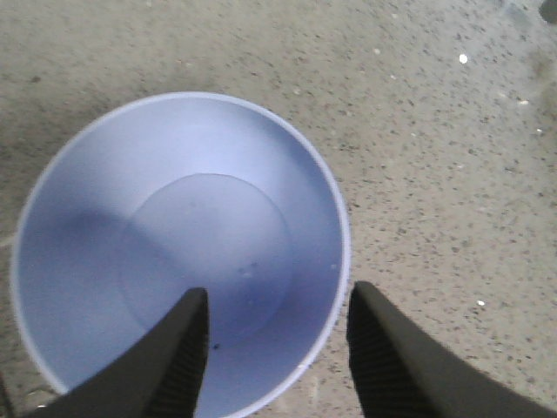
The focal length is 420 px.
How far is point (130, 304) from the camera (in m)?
0.242
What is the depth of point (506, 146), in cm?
27.5
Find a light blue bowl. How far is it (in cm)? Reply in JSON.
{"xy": [184, 191], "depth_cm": 25.6}
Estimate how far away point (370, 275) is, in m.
0.256
